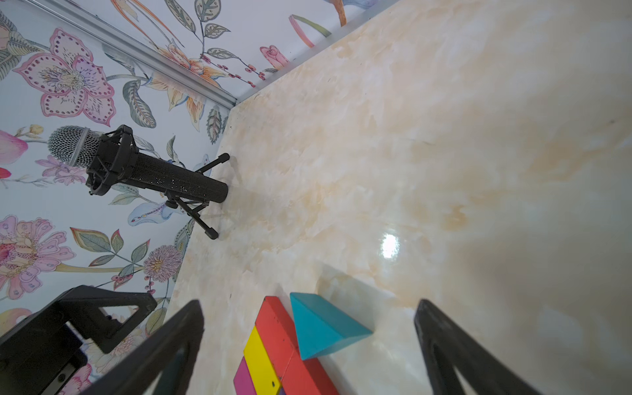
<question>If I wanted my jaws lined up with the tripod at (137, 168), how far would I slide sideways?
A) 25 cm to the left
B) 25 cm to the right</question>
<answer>A</answer>
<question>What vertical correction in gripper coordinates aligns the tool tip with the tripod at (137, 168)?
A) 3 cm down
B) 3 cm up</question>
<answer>A</answer>
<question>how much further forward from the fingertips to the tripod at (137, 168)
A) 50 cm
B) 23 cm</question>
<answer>B</answer>
